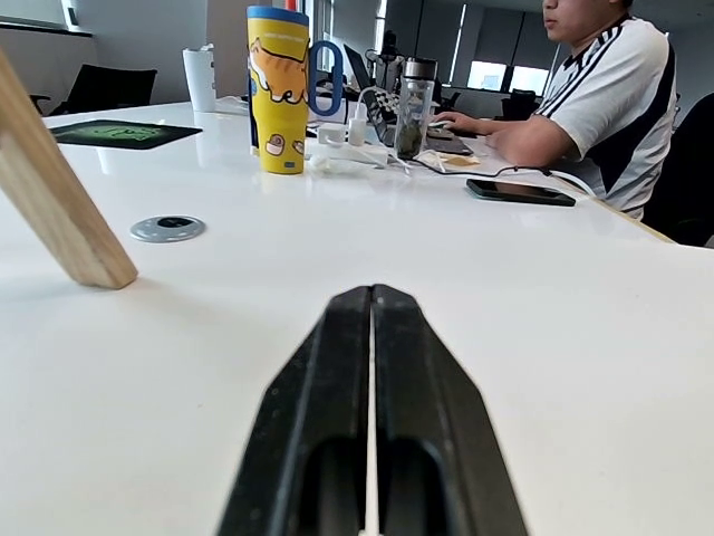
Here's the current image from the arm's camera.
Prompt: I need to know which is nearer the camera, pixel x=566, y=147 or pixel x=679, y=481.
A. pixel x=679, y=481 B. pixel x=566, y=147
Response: A

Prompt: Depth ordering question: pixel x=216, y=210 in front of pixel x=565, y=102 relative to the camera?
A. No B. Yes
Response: B

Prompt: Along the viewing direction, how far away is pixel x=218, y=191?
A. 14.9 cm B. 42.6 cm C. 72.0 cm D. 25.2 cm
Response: B

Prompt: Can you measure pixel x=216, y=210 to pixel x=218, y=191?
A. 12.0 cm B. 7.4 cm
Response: B

